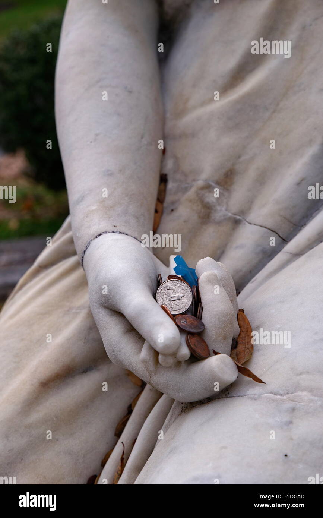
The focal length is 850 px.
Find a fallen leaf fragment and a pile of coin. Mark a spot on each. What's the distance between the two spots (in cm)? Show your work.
Fallen leaf fragment: pixel (244, 338), depth ≈ 56.4 cm
Pile of coin: pixel (176, 309), depth ≈ 54.6 cm
Gap across the image ≈ 4.9 cm
Depth gap = 56.4 - 54.6 = 1.8 cm
Distance = √(gap across the image² + depth gap²) = √(4.9² + 1.8²) = 5.2 cm
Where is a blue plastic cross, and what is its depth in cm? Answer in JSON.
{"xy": [185, 271], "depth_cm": 58.2}
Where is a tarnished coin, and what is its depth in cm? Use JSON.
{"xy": [175, 296], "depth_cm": 55.4}
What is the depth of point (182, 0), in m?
0.75
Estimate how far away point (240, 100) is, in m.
0.68
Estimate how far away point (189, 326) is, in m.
0.54
